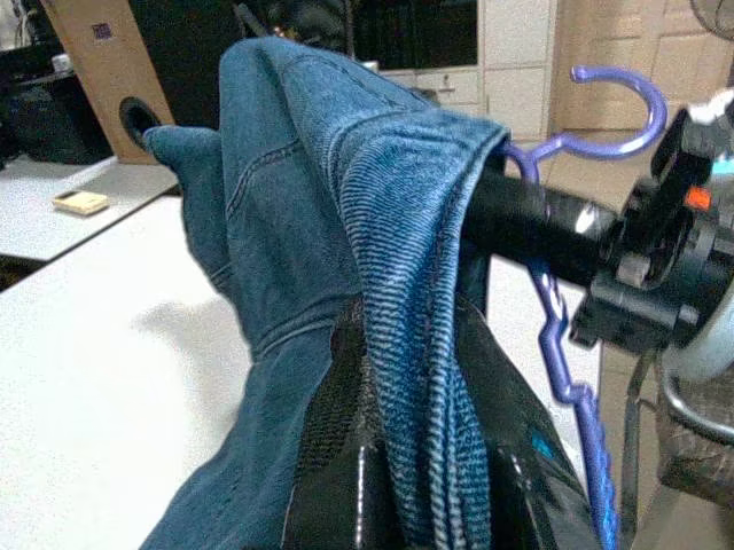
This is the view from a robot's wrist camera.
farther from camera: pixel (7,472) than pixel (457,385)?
yep
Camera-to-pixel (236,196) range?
about 20.2 centimetres
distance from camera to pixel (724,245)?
about 15.0 centimetres
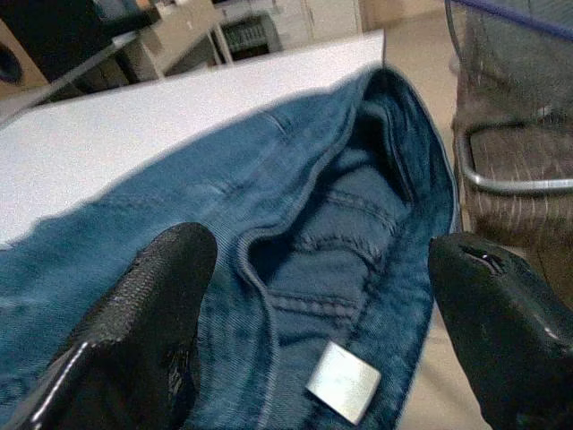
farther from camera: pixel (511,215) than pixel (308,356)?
yep
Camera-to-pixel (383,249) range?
about 18.9 centimetres
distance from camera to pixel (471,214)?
about 66.2 centimetres
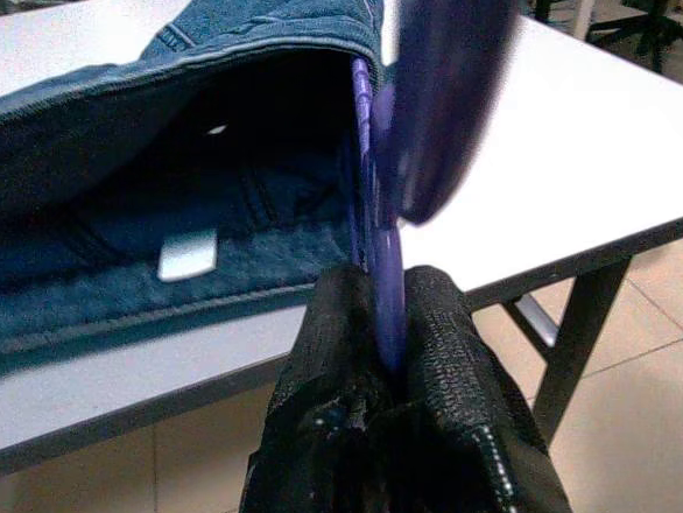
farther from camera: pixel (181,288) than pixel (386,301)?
yep
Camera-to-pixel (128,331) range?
about 19.4 centimetres
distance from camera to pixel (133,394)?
about 17.5 centimetres
